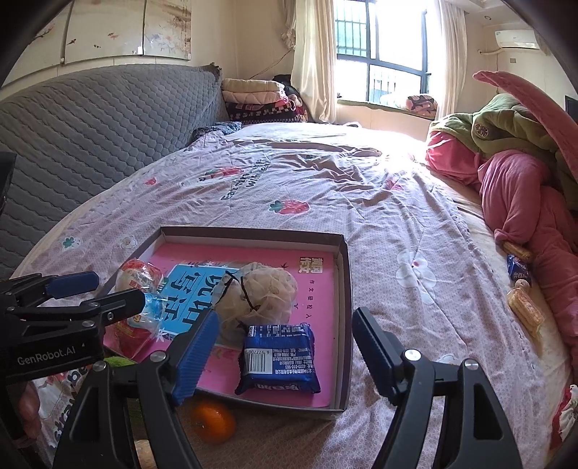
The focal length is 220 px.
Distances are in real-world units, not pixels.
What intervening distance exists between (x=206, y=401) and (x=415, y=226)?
16.32 inches

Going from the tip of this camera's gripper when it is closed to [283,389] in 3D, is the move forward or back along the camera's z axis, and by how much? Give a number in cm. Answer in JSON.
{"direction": "forward", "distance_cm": 2.8}

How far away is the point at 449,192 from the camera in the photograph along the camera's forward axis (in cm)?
50.9

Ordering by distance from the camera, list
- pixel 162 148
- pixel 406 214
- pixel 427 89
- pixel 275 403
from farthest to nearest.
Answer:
pixel 427 89, pixel 162 148, pixel 406 214, pixel 275 403

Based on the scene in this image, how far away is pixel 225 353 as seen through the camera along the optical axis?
0.625 feet

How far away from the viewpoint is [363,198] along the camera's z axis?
0.438 metres

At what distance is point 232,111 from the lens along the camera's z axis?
61.71 inches

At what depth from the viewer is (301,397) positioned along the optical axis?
0.154m

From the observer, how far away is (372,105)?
6.925 ft

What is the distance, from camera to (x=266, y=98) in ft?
4.860

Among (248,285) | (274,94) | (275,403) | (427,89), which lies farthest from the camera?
(427,89)

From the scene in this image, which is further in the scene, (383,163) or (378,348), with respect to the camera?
(383,163)

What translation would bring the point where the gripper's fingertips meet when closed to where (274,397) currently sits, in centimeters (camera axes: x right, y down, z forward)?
(-1.1, 8.3, 2.5)

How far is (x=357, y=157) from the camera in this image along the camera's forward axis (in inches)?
26.65

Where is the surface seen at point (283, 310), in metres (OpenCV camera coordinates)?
(-0.004, 0.053, 0.200)

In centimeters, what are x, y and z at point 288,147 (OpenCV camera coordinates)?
(0.6, -38.9, 75.9)

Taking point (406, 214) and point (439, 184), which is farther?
point (439, 184)

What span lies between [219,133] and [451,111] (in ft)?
8.779

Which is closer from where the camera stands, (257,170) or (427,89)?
(257,170)

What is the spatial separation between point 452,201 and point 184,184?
0.715m

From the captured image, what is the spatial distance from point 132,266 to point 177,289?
0.224ft

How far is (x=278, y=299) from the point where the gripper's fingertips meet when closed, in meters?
0.073

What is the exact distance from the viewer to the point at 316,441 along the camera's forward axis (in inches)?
4.94

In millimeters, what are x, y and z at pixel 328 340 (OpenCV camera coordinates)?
(40, 84, 198)

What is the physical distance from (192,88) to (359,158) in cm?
121.6

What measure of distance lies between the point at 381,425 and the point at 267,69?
9.663 ft

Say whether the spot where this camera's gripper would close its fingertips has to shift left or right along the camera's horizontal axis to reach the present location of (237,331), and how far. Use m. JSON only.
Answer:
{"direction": "left", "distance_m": 0.048}
